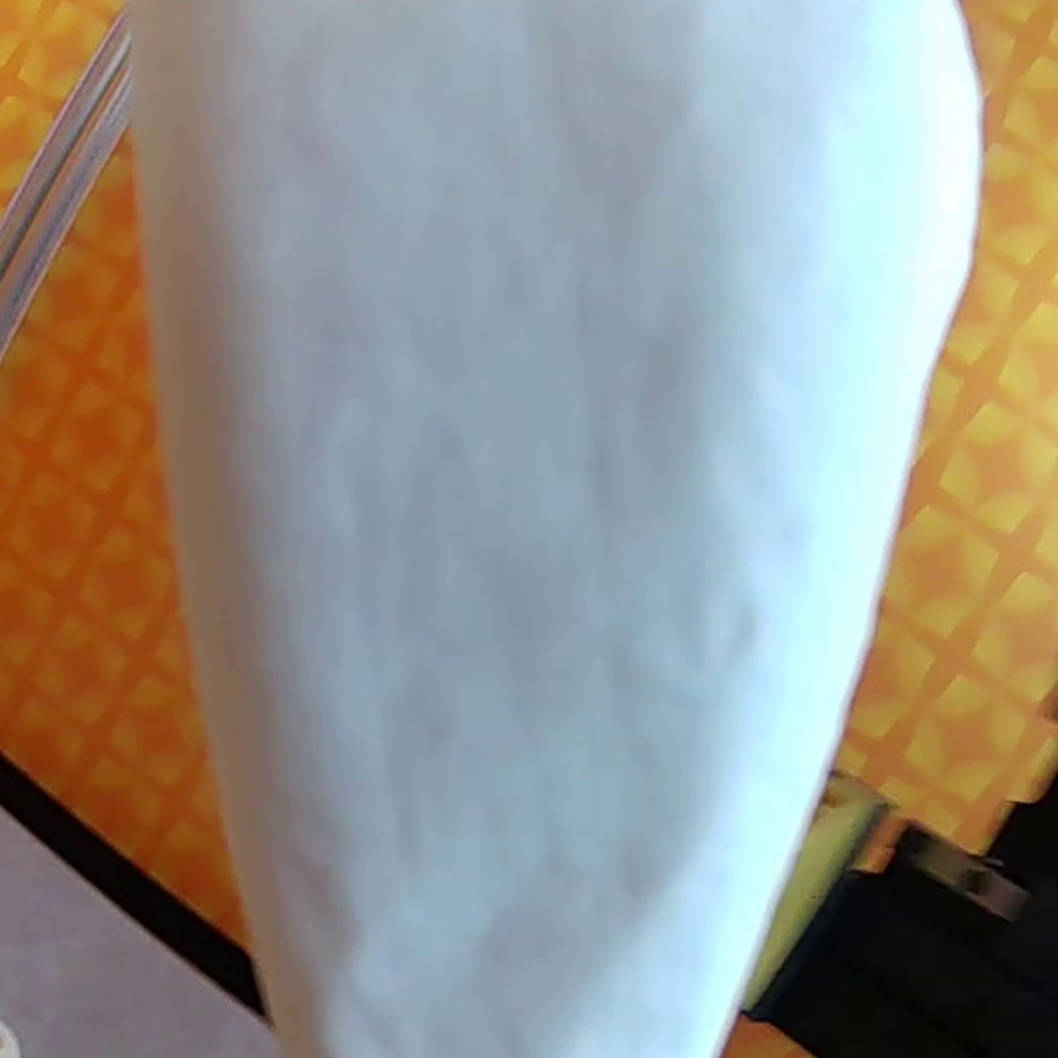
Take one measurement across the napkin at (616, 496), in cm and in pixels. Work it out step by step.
Actual size ≈ 3.2 cm
Endpoints: (173, 507), (905, 489)
Apparent size = √((905 - 173)² + (507 - 489)²) = 732 px
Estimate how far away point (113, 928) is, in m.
0.716
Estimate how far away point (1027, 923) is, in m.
0.232
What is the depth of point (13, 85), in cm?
71.1
